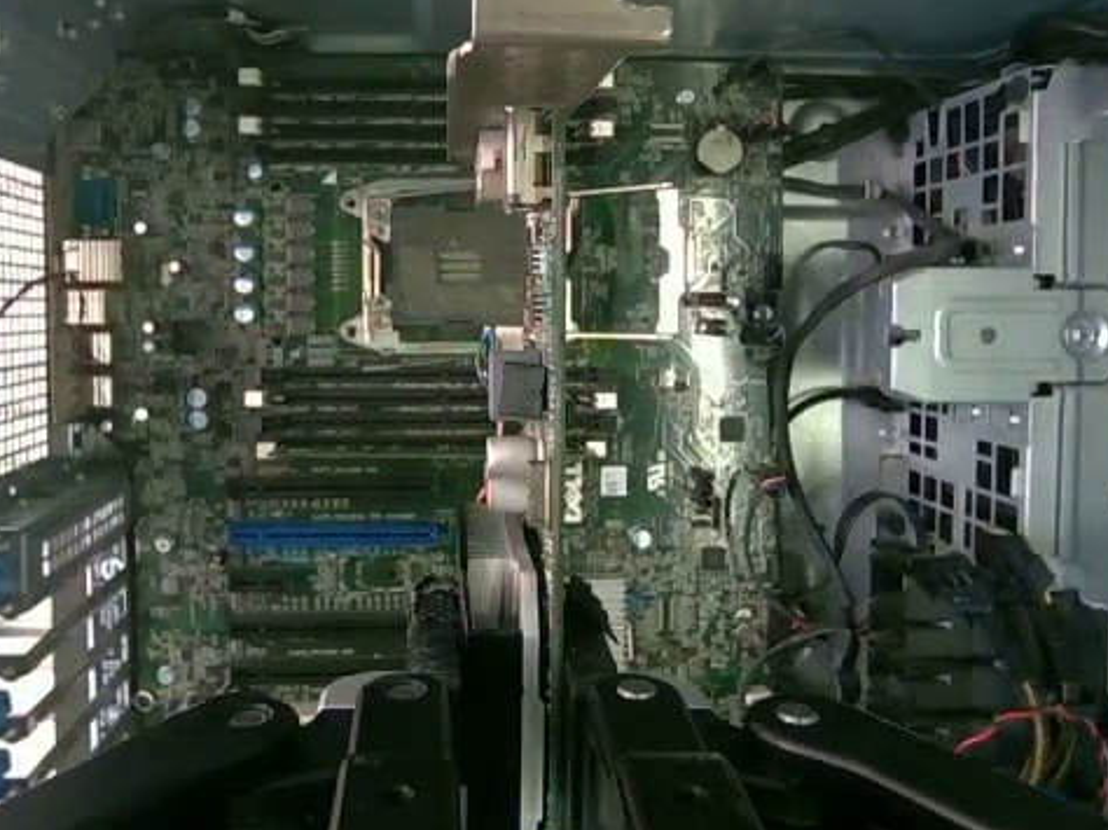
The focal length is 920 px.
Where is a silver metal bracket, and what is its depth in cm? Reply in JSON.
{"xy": [985, 335], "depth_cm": 32.9}
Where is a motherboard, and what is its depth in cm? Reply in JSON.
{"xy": [293, 277], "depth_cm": 39.2}
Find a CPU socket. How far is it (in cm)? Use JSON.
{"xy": [445, 258], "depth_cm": 39.9}
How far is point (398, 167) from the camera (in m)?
0.398
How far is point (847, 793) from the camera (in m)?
0.091
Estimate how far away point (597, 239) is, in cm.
40.3
